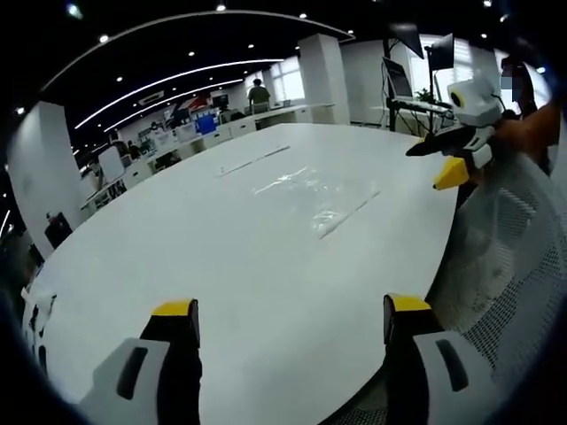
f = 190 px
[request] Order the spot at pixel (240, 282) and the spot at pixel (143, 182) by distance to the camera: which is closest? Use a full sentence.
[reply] Measured from the camera, the closer of the spot at pixel (240, 282) and the spot at pixel (143, 182) is the spot at pixel (240, 282).
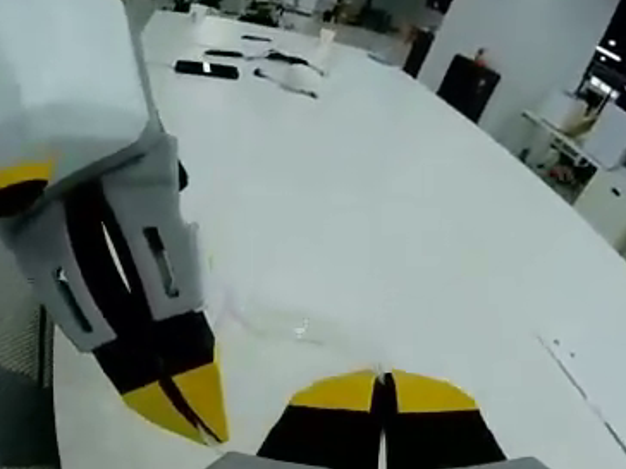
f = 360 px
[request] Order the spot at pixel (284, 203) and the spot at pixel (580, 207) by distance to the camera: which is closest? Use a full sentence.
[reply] Measured from the camera, the closer of the spot at pixel (284, 203) and the spot at pixel (580, 207) is the spot at pixel (284, 203).
